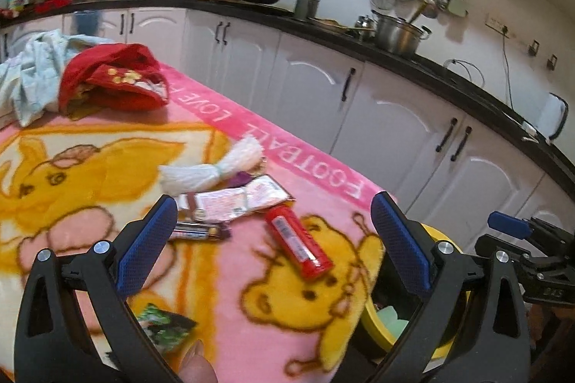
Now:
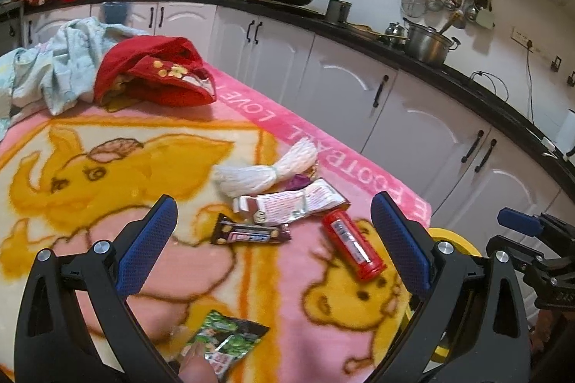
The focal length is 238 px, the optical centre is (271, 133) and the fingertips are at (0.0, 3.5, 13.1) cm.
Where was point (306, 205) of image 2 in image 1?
[248, 202]
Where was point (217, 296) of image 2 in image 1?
[156, 291]
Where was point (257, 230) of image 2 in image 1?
[195, 228]
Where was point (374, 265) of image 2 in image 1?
[319, 263]
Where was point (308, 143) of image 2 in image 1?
[252, 140]
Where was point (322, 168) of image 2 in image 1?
[272, 164]
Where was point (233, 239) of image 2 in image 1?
[173, 236]
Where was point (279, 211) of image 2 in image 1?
[219, 208]
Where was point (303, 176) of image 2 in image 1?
[245, 173]
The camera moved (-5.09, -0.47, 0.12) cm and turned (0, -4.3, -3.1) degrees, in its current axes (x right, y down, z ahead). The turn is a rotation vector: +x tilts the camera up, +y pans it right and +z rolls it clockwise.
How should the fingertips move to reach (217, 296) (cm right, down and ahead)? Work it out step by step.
In image 1: (156, 291)
Lens distortion: too large to triangulate
Estimated depth: about 16.5 cm
Right of the camera: about -4.6 cm
Down from the camera: about 14.0 cm
Offset = (right, down, depth) - fingertips = (-4.6, 14.0, 16.5) - (0.0, 3.5, 13.1) = (-4.6, 10.5, 3.4) cm
If I closed now, would that point be between the fingertips? no
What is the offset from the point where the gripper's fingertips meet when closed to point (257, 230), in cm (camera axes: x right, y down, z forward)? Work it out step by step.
In image 1: (195, 228)
Lens distortion: too large to triangulate
Estimated depth: about 22.0 cm
Right of the camera: about -1.3 cm
Down from the camera: about 9.6 cm
Offset = (right, down, depth) - fingertips = (-1.3, 9.6, 22.0) - (0.0, 3.5, 13.1) = (-1.3, 6.1, 8.9) cm
If I closed now, would that point be between the fingertips? no
